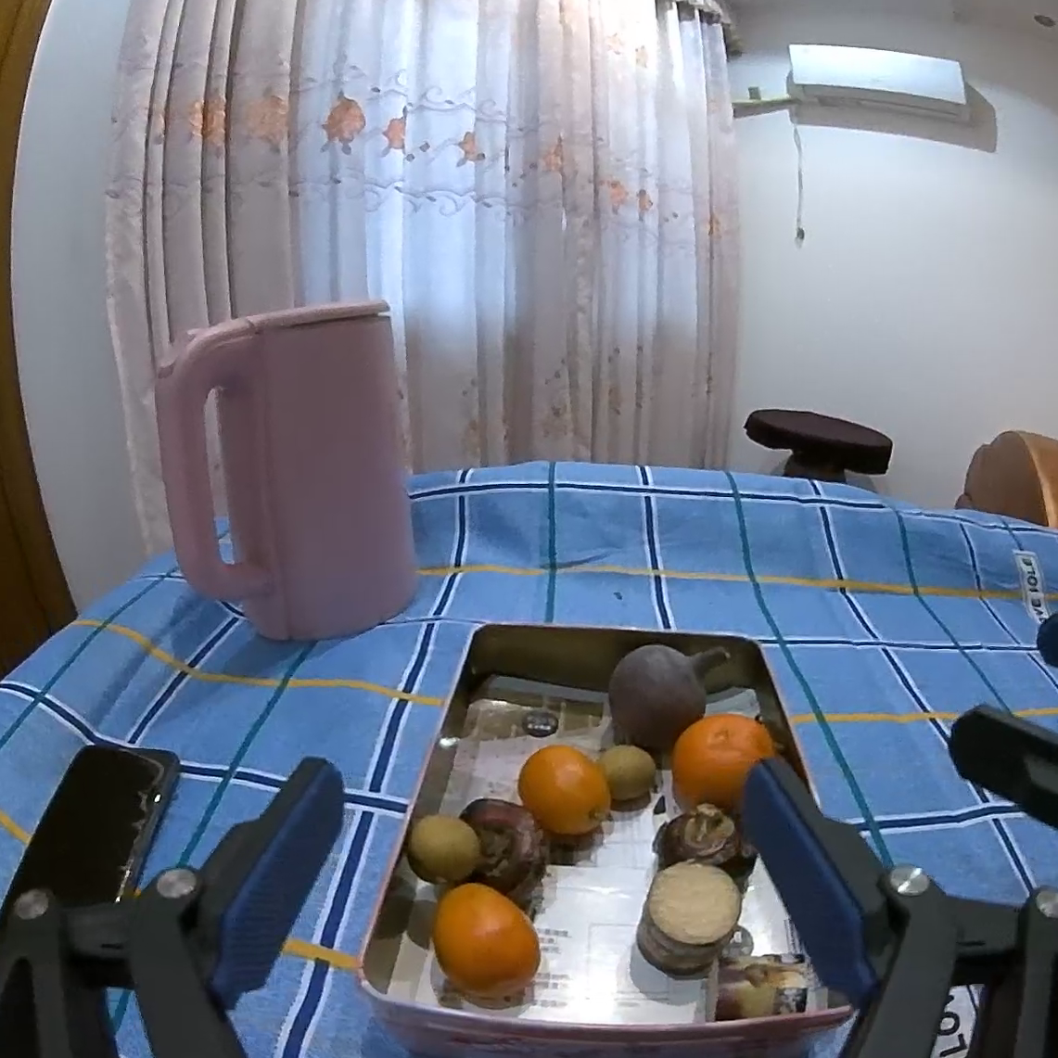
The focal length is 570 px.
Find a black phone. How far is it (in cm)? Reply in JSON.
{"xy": [96, 827], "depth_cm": 19.6}
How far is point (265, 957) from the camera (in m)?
0.068
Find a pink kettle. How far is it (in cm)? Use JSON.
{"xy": [287, 475], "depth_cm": 30.9}
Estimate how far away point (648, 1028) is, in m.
0.114
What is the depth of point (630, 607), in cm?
39.4
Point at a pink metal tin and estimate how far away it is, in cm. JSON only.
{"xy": [602, 1031], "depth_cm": 11.5}
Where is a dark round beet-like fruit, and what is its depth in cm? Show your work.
Location: (656, 696)
Opposite edges: (612, 673), (705, 709)
Size in pixels = sqrt((705 - 612)^2 + (709 - 673)^2) = 100 px
Real size: about 4.7 cm
Depth = focal length * real size / size in pixels = 570 * 4.7 / 100 = 26.8 cm
